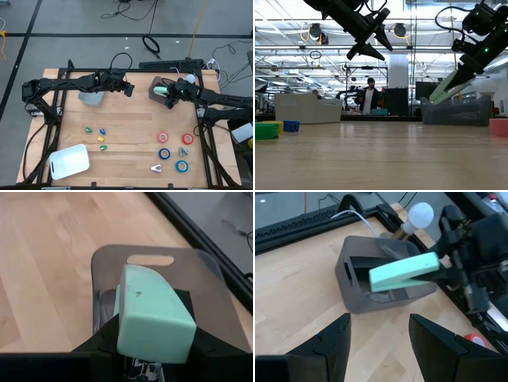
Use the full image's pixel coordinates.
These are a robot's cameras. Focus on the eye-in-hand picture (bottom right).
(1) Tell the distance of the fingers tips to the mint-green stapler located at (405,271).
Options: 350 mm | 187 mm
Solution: 187 mm
